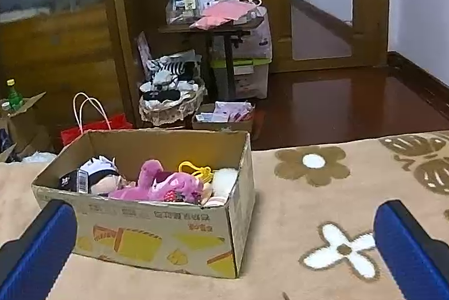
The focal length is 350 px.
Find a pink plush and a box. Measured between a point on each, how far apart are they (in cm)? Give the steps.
Pink plush: at (184, 184), depth ≈ 34.9 cm
Box: at (187, 239), depth ≈ 34.2 cm
Gap in the image plane ≈ 5.7 cm
Depth gap = 34.9 − 34.2 = 0.7 cm
Straight-line distance = √(gap in the image plane² + depth gap²) = √(5.7² + 0.7²) = 5.7 cm
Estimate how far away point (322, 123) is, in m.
1.615
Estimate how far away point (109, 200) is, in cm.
33.7
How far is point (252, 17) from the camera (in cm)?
134.8
